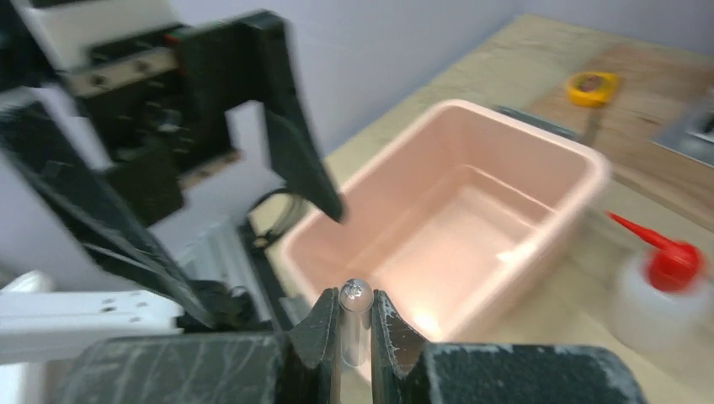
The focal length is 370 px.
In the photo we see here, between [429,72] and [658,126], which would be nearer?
[658,126]

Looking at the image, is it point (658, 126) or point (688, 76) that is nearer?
point (658, 126)

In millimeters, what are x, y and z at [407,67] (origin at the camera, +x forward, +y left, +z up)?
(720, -86, 274)

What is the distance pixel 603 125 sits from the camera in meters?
0.505

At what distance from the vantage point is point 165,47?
0.585ft

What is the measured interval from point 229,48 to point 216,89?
2.3cm

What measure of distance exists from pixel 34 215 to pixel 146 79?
0.534 meters

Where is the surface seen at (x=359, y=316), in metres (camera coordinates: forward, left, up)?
(0.122, 0.001, -0.037)

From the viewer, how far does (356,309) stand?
0.400ft

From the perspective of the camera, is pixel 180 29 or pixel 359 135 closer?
pixel 180 29

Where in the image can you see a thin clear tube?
[355,330]

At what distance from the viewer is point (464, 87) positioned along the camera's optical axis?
688mm

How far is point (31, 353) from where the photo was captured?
1.078 feet

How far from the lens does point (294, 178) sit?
0.242m

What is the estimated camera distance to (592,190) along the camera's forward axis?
0.312 meters

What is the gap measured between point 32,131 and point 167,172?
2.60 inches

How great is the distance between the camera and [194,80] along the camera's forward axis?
188mm

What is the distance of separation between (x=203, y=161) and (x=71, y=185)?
0.081m
